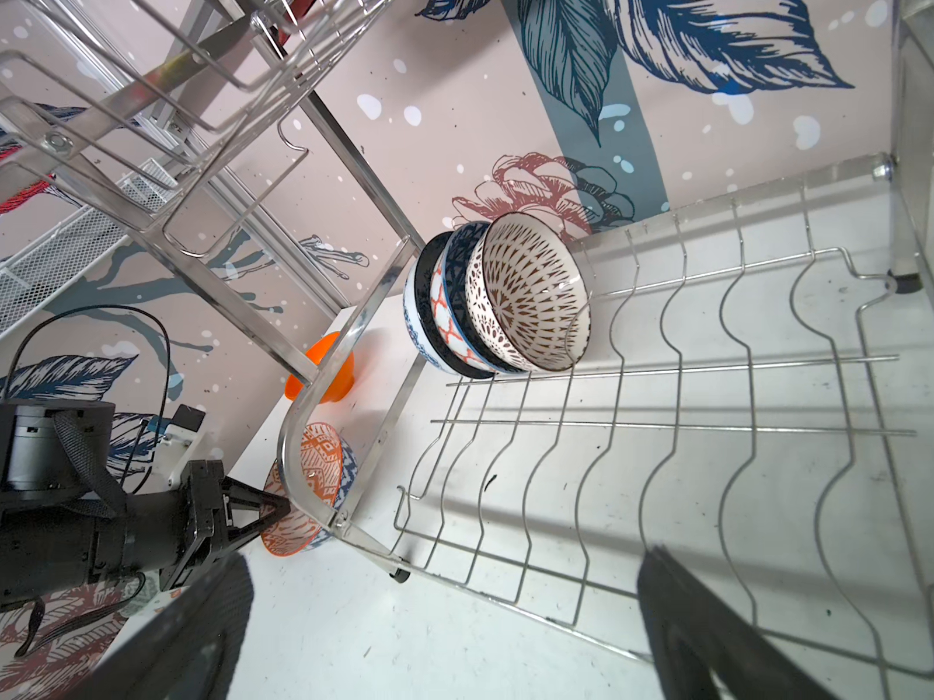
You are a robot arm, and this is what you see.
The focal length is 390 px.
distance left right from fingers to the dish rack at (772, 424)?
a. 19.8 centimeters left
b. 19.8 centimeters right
b.
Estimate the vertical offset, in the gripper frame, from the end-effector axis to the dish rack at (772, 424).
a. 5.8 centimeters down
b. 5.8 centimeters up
a.
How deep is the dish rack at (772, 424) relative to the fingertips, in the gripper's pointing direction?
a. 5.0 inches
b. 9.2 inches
a.
